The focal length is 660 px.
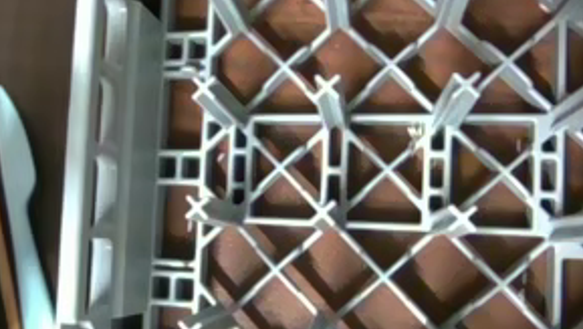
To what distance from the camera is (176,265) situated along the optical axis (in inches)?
13.95

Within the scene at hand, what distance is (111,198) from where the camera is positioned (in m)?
0.31

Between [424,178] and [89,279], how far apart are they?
0.565ft

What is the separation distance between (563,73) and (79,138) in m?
0.23

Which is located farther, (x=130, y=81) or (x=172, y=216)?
(x=172, y=216)

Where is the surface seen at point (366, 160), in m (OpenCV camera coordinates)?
(0.037, -0.002, 0.355)

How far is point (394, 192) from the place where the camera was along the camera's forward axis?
0.35 m

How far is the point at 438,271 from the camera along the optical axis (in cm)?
34.9

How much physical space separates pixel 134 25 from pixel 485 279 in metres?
0.22

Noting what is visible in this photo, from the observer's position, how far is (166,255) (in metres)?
0.36

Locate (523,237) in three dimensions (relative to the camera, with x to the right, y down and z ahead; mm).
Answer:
(109, 36, 341)

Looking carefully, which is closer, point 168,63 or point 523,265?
point 523,265

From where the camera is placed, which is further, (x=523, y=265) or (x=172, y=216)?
(x=172, y=216)

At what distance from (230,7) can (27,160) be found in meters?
0.15

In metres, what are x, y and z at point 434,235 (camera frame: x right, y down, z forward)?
(0.069, 0.036, 0.345)

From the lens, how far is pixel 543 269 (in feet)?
1.11

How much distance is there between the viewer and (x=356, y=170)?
1.165 ft

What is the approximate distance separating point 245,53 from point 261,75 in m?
0.02

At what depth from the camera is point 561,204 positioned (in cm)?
33.8

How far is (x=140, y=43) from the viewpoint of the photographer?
0.34m

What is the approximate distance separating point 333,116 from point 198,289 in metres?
0.12
